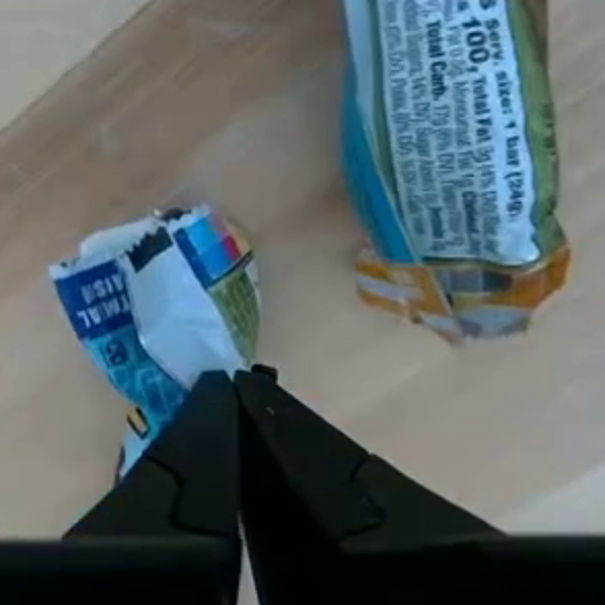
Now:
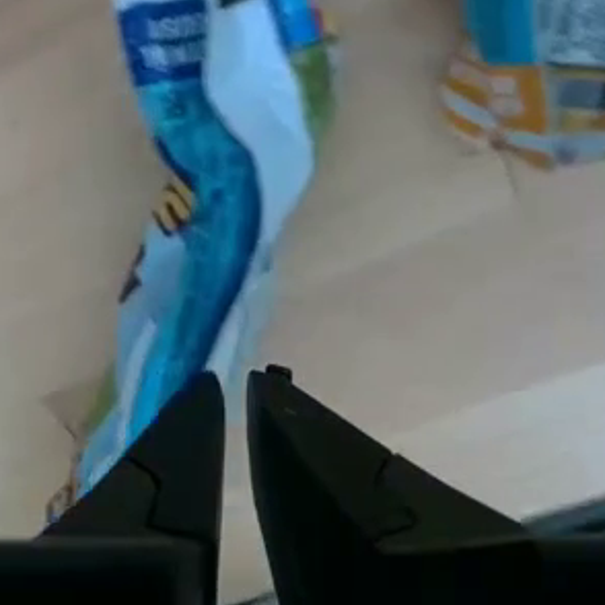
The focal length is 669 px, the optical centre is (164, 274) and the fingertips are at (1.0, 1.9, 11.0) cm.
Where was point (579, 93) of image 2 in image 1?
[465, 280]
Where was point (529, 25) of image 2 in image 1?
[402, 234]
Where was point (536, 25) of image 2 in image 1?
[410, 233]
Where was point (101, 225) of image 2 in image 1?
[75, 447]
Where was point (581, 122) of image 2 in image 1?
[477, 301]
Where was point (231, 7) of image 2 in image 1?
[147, 264]
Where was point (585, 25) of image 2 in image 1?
[452, 230]
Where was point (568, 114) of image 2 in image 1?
[463, 296]
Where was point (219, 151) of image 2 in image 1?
[158, 387]
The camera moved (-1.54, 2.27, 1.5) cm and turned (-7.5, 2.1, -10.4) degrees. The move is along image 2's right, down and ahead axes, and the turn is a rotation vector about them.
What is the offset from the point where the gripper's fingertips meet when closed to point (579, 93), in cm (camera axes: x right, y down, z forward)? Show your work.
In image 1: (465, 280)
Lens distortion: small
Corrected for the turn = (465, 280) rotated by (7.5, -2.1, 10.4) degrees = (439, 245)
Shift in y = 245 - 93 = 152 px
Pixels from centre = 245 - 274 = -29 px
Depth = (focal length * move down - pixels from centre * move ahead) / shift = (669 * 2.27 - (-29) * 1.5) / 152 = (1518.63 - (-43.5)) / 152 = 1562.13 / 152 = 10.3 cm
Right of the camera = (x - centre x) * depth / focal length = (579 - 164) * 10.3 / 669 = 6.4 cm
Down from the camera = (y - centre y) * depth / focal length = (93 - 274) * 10.3 / 669 = -2.8 cm
Offset = (right, down, depth) - fingertips = (6.4, -2.8, 10.3) - (1.0, 1.9, 11.0) = (5.4, -4.7, -0.7) cm
Would closing now pinch that exact spot? no
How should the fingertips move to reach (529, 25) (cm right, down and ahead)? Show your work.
In image 1: (402, 234)
Lens distortion: small
Corrected for the turn = (402, 234) rotated by (7.5, -2.1, 10.4) degrees = (389, 188)
Shift in y = 188 - 25 = 163 px
Pixels from centre = 188 - 274 = -86 px
Depth = (focal length * move down - pixels from centre * move ahead) / shift = (669 * 2.27 - (-86) * 1.5) / 163 = (1518.63 - (-129)) / 163 = 1647.63 / 163 = 10.1 cm
Right of the camera = (x - centre x) * depth / focal length = (529 - 164) * 10.1 / 669 = 5.5 cm
Down from the camera = (y - centre y) * depth / focal length = (25 - 274) * 10.1 / 669 = -3.8 cm
Offset = (right, down, depth) - fingertips = (5.5, -3.8, 10.1) - (1.0, 1.9, 11.0) = (4.5, -5.7, -0.9) cm
Would closing now pinch that exact spot? no
